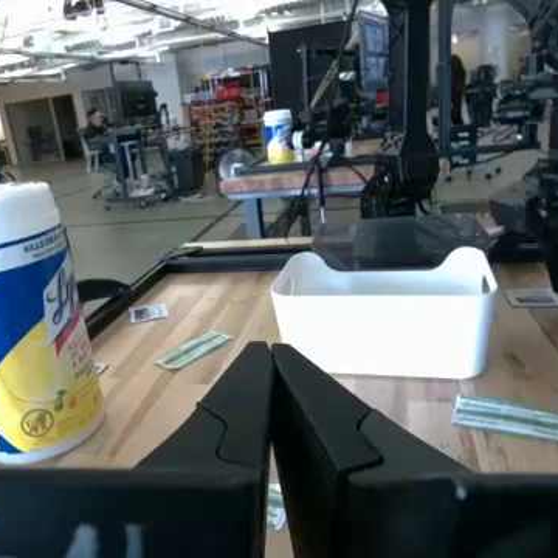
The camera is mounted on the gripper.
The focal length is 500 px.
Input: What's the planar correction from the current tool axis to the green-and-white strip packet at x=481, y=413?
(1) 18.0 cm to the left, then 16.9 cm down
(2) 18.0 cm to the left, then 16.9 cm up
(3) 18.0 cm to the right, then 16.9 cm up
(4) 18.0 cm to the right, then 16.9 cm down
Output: 4
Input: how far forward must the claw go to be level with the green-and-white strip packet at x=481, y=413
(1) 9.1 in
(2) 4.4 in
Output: 1
